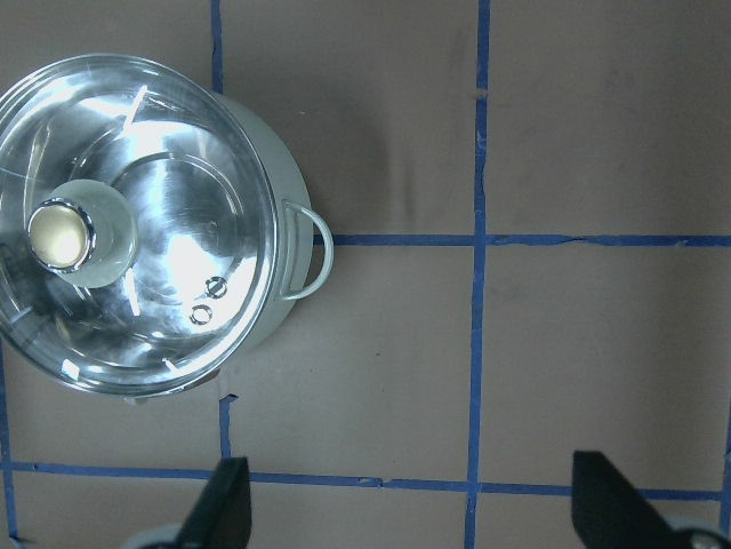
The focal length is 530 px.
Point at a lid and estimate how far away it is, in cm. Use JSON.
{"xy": [120, 122], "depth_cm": 44.0}
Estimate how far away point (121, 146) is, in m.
0.462
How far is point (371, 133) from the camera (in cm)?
48.7
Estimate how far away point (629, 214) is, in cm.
47.6
